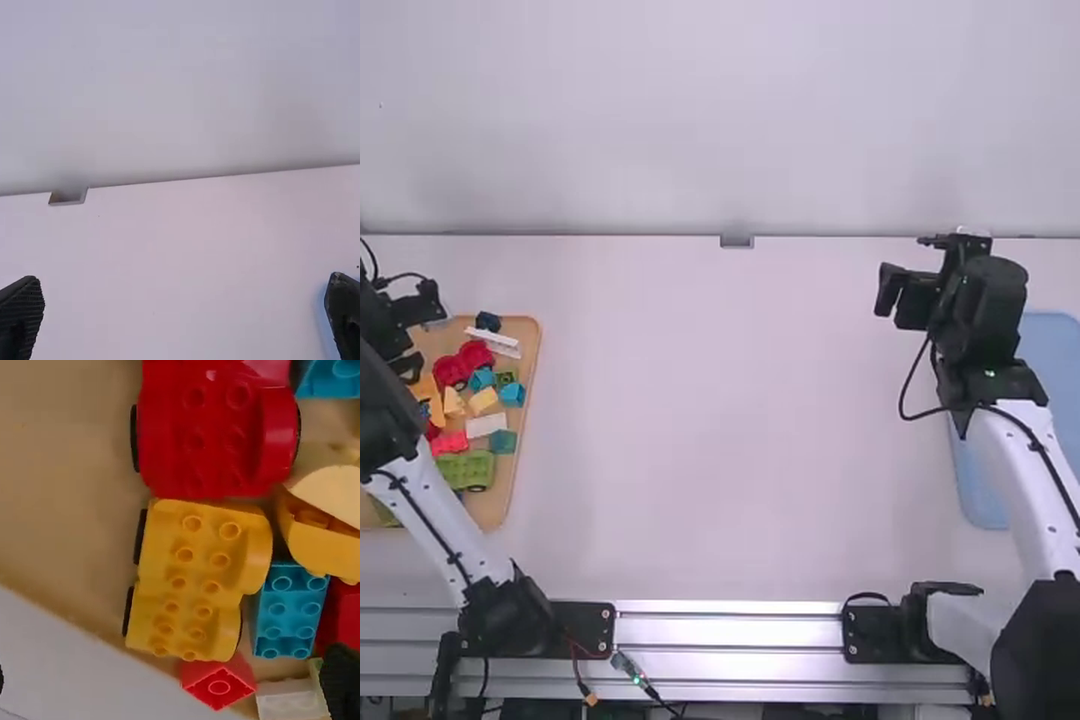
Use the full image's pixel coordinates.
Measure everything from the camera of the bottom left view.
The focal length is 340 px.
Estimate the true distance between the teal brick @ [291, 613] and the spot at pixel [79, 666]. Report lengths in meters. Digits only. 0.155
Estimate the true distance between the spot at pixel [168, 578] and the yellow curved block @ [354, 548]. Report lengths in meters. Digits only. 0.081
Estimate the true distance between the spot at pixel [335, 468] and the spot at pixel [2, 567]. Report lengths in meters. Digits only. 0.177
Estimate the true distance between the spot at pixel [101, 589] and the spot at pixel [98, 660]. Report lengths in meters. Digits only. 0.068
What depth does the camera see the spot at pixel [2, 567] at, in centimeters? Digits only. 19.2
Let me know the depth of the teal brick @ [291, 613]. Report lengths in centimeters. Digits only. 17.8
